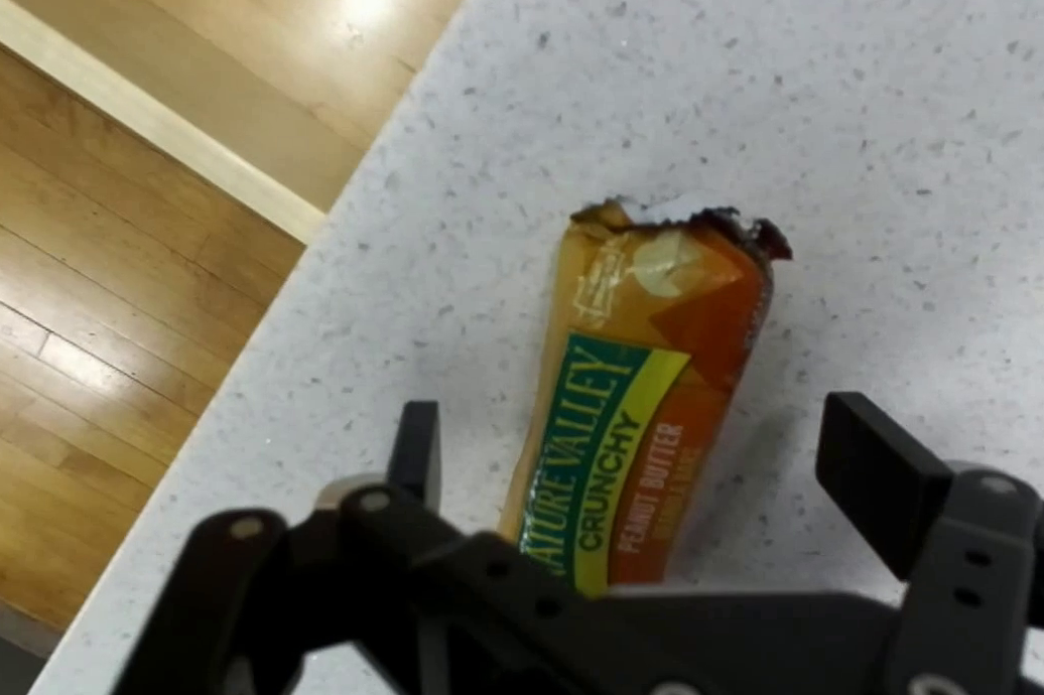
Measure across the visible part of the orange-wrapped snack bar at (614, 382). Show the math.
Physical size ≈ 4.0 cm
Edge pixels: (543, 354), (719, 424)
Size in the image = √((719 - 543)² + (424 - 354)²) = 189 px
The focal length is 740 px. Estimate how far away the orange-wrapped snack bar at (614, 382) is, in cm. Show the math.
Depth = focal length · physical size / size in the image = 740 · 4.0 / 189 = 15.7 cm
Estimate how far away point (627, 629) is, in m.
0.079
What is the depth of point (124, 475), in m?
1.251
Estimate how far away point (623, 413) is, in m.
0.152
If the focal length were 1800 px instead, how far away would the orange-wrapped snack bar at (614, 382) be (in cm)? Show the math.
Depth = focal length · physical size / size in the image = 1800 · 4.0 / 189 = 38.1 cm
